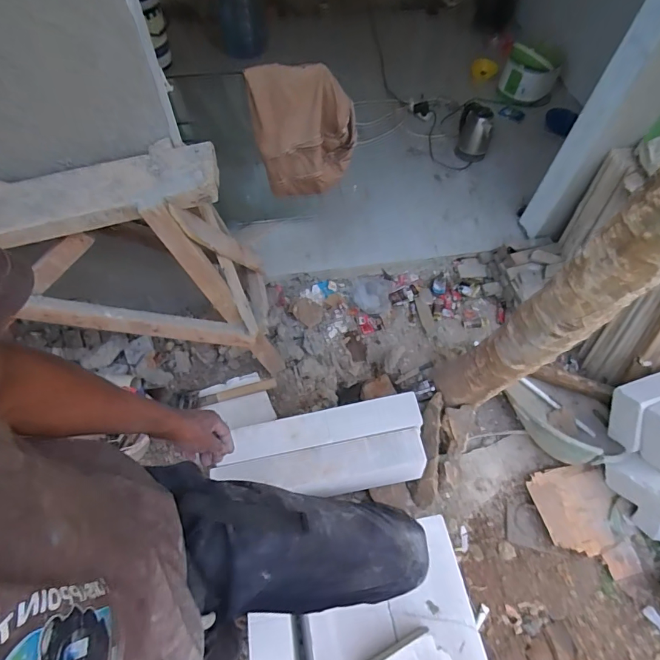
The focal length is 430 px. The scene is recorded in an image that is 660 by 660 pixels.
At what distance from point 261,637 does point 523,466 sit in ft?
3.174

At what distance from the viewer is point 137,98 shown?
3.464ft

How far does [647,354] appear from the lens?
4.692ft

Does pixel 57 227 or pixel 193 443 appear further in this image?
pixel 57 227

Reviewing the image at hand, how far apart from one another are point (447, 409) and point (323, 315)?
614mm

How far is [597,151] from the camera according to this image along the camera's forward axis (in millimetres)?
1496

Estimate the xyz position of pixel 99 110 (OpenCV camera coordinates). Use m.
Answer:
(-0.573, -0.545, 1.064)

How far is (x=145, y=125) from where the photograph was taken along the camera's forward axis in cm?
111.2

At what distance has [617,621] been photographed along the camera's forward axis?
1210 millimetres

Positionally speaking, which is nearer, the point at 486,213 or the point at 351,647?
the point at 351,647

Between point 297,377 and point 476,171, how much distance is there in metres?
1.312

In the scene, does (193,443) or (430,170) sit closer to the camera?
(193,443)

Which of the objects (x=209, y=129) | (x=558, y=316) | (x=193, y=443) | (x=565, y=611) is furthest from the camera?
(x=209, y=129)

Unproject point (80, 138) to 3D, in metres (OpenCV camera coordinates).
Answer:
(-0.644, -0.496, 1.110)

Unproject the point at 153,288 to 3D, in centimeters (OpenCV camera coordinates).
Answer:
(-65.5, -15.4, 159.0)

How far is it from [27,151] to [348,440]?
1127 mm

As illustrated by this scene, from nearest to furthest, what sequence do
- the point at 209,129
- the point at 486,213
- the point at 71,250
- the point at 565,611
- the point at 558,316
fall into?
the point at 558,316
the point at 71,250
the point at 565,611
the point at 209,129
the point at 486,213

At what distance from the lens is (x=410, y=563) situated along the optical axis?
0.610 meters

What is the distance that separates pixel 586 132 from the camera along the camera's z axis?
1.484 m

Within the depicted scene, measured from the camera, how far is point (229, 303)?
125.7cm

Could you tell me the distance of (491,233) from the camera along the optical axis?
6.189 feet

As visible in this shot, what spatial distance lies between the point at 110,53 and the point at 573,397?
1746 mm

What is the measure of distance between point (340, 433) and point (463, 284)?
36.55 inches
